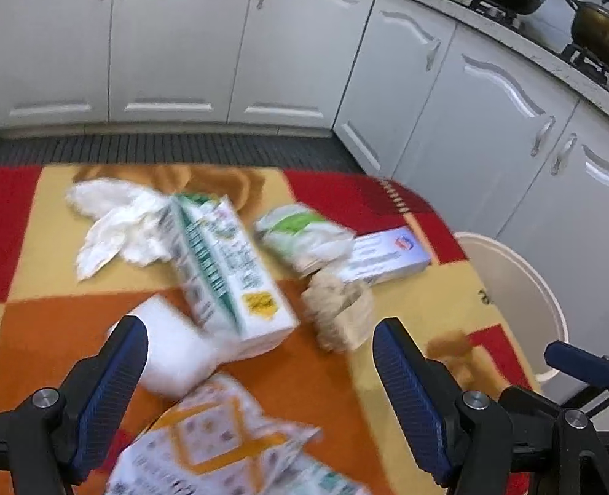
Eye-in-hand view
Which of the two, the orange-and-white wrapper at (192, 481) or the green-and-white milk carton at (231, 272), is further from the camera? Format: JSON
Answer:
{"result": "green-and-white milk carton"}
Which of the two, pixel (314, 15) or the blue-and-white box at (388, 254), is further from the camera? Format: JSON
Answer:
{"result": "pixel (314, 15)"}
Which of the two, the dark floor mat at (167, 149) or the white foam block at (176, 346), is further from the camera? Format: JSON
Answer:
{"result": "dark floor mat"}
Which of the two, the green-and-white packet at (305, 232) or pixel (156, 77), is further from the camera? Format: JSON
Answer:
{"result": "pixel (156, 77)"}
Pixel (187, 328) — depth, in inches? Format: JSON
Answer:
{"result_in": 8.6}
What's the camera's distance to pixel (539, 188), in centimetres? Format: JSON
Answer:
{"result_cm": 75.6}
